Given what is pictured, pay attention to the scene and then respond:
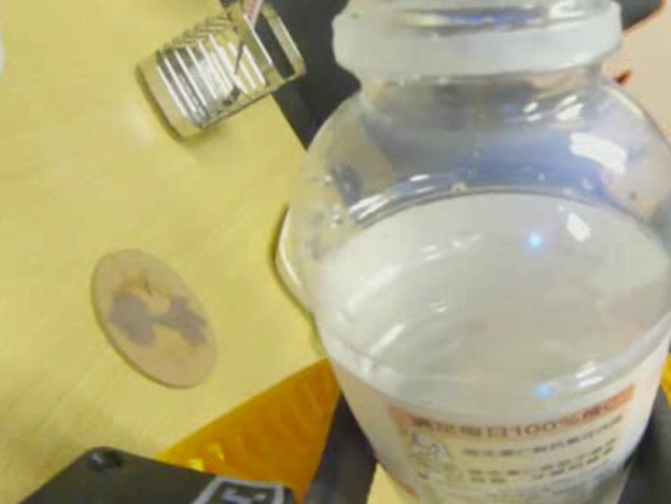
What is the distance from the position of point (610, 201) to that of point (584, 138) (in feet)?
0.037

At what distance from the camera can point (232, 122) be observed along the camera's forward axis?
515 mm

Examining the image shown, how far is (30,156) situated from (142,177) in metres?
0.092

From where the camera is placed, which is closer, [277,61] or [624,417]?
[624,417]

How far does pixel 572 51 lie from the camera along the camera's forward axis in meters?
0.066

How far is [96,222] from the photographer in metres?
0.275

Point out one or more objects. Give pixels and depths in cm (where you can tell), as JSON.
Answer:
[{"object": "bottle", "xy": [495, 241], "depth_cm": 7.6}, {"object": "small round brownish coaster", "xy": [155, 316], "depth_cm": 27.1}, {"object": "label", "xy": [515, 463], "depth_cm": 9.1}, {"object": "little ribbed glass", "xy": [223, 68]}]

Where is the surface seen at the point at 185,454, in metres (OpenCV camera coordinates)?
(-0.033, 0.048, 0.108)

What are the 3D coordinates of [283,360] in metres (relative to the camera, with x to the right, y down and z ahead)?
(-0.035, 0.077, 0.353)

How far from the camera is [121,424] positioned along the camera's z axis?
0.210 m

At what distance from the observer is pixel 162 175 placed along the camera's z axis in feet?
1.174

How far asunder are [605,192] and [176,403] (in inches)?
8.95

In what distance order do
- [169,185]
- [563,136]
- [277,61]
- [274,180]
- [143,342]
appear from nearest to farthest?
1. [563,136]
2. [143,342]
3. [169,185]
4. [277,61]
5. [274,180]

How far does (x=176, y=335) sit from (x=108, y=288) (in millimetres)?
43

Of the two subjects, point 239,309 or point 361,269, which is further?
point 239,309

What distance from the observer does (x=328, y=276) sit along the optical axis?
3.54 inches

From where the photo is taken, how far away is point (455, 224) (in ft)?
0.254

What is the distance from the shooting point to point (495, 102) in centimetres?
7.3
